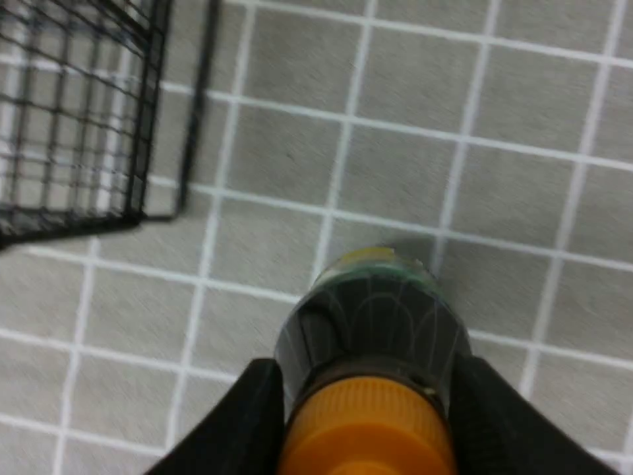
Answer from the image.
Query: What depth would a depth sensor at the camera report for the point at <134, 97>? [cm] Answer in JSON.
Result: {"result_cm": 24.9}
Query: From the camera's point of view, is the point at <577, 36> more than 17 cm away? Answer in JSON.
Result: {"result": true}
Query: Is the point at <247, 353> less than 40 cm away from where the picture was taken? Answer in JSON.
Result: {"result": true}
Query: Need depth of the point at <618, 361> from the camera. [cm] Answer in JSON.
Result: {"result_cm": 25.0}
